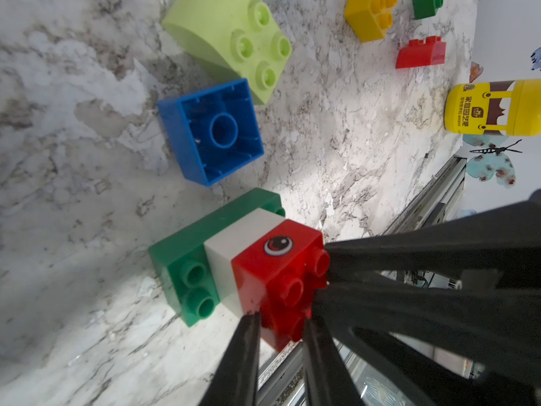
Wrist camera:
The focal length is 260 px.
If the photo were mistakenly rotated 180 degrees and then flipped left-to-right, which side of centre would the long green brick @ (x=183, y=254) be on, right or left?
left
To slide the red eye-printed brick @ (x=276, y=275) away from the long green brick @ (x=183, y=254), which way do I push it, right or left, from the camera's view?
right
